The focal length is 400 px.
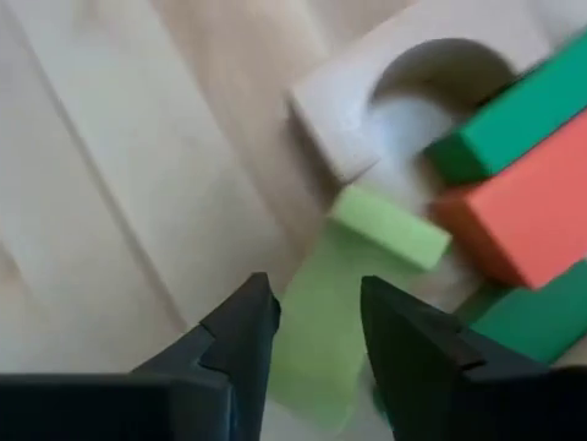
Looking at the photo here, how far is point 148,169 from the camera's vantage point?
0.442ft

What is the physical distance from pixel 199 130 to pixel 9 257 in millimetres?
83

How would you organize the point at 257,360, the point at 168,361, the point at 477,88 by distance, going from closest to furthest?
1. the point at 168,361
2. the point at 257,360
3. the point at 477,88

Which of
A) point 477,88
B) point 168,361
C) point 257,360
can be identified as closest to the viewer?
point 168,361

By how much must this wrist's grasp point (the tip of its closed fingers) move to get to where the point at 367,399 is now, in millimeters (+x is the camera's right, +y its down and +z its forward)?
(17, 41, 23)

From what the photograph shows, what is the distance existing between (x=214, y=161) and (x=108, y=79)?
0.047 m

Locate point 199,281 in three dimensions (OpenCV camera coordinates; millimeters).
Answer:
(-32, 21, 135)

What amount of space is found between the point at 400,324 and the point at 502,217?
0.135 feet

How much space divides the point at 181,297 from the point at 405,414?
8.3 cm

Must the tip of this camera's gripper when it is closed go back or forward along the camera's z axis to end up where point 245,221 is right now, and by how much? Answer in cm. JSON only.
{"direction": "forward", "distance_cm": 2.4}

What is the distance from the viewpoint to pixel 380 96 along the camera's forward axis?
130 mm

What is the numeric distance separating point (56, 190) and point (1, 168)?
2.2cm

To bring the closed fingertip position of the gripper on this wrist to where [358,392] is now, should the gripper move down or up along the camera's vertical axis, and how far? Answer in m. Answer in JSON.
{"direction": "down", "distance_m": 0.038}

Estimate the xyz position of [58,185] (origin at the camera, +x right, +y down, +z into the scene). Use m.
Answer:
(-0.083, -0.012, 0.137)

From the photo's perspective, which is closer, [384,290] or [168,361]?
[168,361]

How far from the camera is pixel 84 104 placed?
0.136 meters

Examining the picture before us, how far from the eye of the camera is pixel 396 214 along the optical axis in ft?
0.326

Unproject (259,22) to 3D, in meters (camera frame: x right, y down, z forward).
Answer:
(-0.011, -0.065, 0.132)

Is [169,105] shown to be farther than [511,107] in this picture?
Yes

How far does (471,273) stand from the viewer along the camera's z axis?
0.425 ft

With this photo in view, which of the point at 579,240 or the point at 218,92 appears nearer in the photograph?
the point at 579,240

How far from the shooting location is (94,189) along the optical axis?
0.446ft

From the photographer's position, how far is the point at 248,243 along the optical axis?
0.133 metres

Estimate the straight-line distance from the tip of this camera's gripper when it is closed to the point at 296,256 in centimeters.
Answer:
2.5

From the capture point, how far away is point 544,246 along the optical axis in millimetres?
99

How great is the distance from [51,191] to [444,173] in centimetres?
13.2

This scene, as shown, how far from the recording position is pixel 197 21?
0.435 ft
